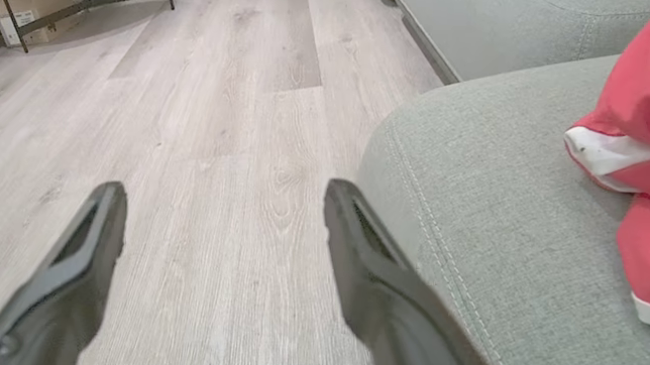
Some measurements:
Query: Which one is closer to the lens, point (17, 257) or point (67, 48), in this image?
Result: The closer one is point (17, 257).
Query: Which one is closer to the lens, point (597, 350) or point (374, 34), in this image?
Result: The closer one is point (597, 350).
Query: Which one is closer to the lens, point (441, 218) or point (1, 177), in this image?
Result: The closer one is point (441, 218).
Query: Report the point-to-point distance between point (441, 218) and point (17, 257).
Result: Around 842 mm.
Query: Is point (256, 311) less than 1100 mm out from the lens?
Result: Yes.
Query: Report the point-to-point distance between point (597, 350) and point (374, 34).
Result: I get 1412 mm.
